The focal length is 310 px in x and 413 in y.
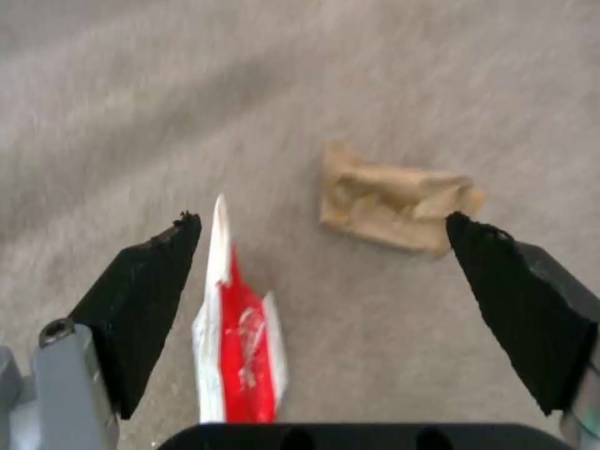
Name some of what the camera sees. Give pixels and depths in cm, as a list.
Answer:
- crushed red-and-white carton (240,338): 25.9 cm
- crumpled tan paper scrap (390,203): 31.9 cm

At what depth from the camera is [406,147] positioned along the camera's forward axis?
0.401m

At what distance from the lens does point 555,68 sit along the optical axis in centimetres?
48.4

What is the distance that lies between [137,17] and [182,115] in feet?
0.630

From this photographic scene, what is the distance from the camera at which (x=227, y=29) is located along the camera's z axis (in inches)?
19.06

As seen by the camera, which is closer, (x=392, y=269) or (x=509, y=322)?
(x=509, y=322)

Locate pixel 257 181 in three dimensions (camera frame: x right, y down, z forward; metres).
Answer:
(-0.052, -0.040, 0.367)

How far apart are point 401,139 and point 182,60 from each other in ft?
1.073

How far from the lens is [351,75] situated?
45.2 centimetres

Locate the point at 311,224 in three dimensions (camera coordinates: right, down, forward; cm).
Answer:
(1.2, -0.1, 34.7)

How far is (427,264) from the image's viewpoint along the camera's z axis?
334mm

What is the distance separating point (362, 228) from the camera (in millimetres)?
330

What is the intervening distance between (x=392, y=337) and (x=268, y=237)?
0.495 ft

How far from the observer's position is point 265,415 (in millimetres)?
254

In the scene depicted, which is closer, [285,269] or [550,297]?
[550,297]

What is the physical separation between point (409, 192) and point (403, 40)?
0.927 feet

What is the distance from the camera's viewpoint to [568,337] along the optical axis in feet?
0.241

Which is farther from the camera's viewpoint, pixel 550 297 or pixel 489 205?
pixel 489 205
